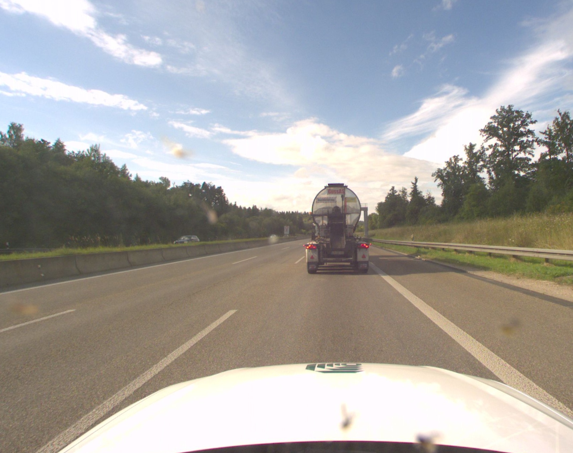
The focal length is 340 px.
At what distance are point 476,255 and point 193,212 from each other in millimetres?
69032

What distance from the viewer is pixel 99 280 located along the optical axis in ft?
43.6

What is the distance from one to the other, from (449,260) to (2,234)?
41892mm

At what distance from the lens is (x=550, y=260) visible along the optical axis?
428 inches

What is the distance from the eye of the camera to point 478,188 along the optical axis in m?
69.5

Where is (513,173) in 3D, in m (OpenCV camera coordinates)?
(51.10, -11.63, 70.65)

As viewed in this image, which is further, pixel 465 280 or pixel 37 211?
pixel 37 211

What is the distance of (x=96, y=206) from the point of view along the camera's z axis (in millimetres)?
49735

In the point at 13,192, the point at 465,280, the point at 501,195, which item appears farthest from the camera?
the point at 501,195

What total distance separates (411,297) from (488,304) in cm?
168

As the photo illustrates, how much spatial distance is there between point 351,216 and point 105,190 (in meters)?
49.7

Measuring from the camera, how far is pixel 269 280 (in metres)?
11.7

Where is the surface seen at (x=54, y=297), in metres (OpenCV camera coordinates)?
(-5.83, 1.81, 9.56)

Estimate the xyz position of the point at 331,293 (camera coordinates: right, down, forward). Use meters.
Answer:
(1.21, 1.70, 8.61)

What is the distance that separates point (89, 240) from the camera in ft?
158

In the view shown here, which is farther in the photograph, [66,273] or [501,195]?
[501,195]

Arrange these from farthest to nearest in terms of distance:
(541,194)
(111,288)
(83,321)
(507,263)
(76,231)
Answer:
(541,194), (76,231), (507,263), (111,288), (83,321)

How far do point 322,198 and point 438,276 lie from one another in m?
5.34

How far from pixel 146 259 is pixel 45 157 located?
109ft

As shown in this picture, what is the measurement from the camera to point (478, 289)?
840cm

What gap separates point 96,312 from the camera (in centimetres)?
751

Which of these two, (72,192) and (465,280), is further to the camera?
(72,192)

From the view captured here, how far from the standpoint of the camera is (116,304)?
831cm
